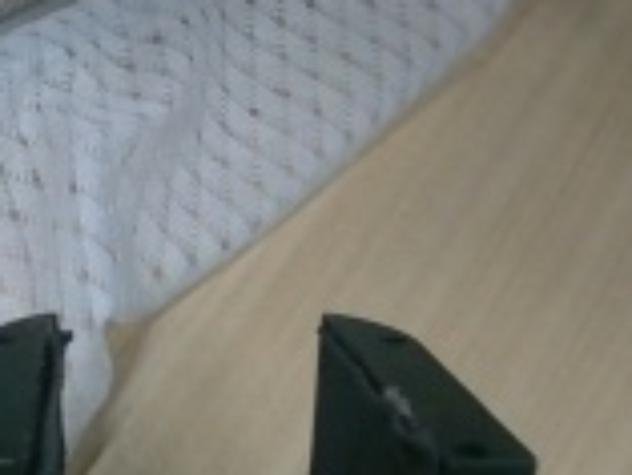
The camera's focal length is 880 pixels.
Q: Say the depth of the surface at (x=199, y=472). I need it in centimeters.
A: about 13.5 centimeters
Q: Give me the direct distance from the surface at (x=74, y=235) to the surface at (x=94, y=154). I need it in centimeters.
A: about 1.7 centimeters
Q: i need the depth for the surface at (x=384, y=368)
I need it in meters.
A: about 0.090 meters
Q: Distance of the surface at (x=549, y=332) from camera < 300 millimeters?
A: yes
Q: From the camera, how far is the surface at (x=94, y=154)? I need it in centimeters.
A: about 15.0 centimeters
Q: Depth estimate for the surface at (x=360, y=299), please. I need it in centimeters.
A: about 15.9 centimeters
